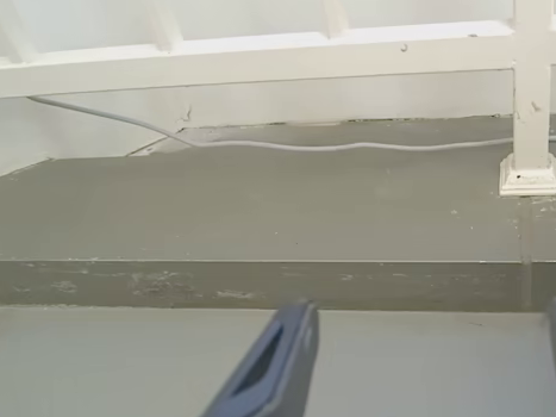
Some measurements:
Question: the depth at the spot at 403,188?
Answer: 70.2 cm

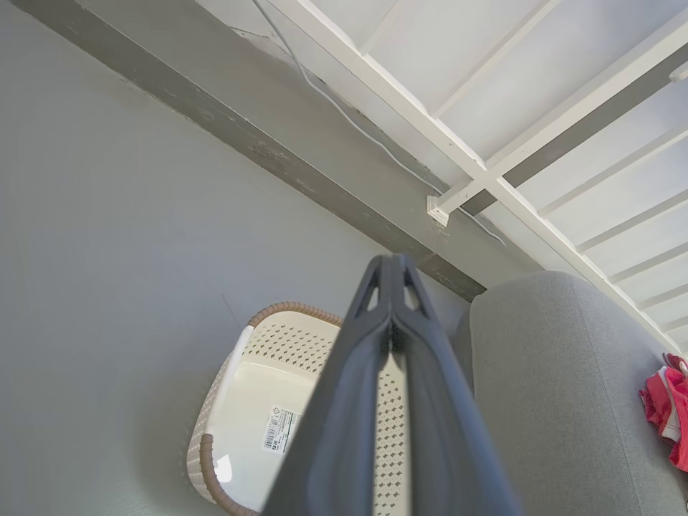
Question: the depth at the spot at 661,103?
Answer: 76.8 cm

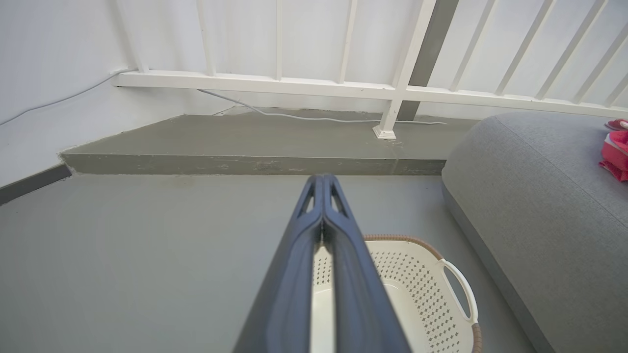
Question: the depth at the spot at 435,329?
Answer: 43.4 cm

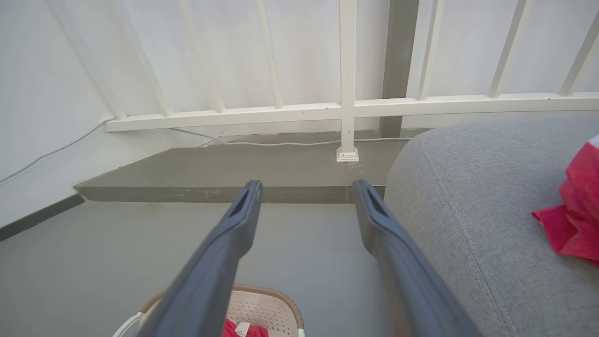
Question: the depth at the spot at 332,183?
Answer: 66.8 cm

